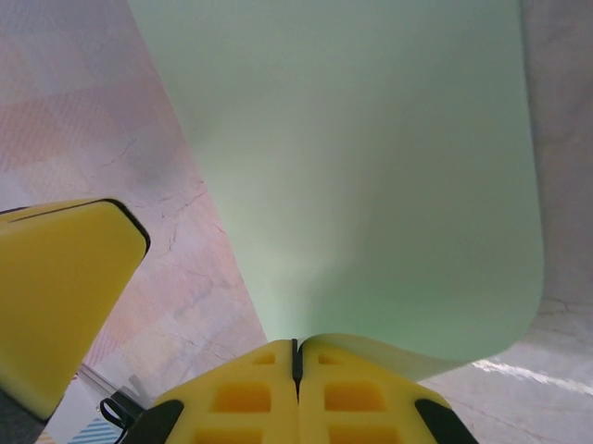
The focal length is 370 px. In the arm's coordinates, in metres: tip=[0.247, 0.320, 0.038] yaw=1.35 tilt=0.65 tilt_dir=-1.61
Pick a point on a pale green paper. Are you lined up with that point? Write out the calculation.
Pale green paper: pixel (357, 129)
Spot straight below the gripper: (350, 300)
Gap right in the image ≈ -0.003 m
Gap up in the image ≈ 0.053 m
Image right, in the arm's axes = (cos(yaw), sin(yaw)) = (cos(1.35), sin(1.35)) = (0.219, 0.976)
Image up, in the arm's axes = (-sin(yaw), cos(yaw)) = (-0.976, 0.219)
Move = gap right × image right + gap up × image up = -0.003 × (0.219, 0.976) + 0.053 × (-0.976, 0.219) = (-0.052, 0.009) m
New position = tip + move = (0.247, 0.320) + (-0.052, 0.009) = (0.195, 0.329) m
Distance to move = √((-0.052)² + 0.009²) = 0.053 m
Lined up (within 0.02 m)? 0.053 ≥ 0.02, so no
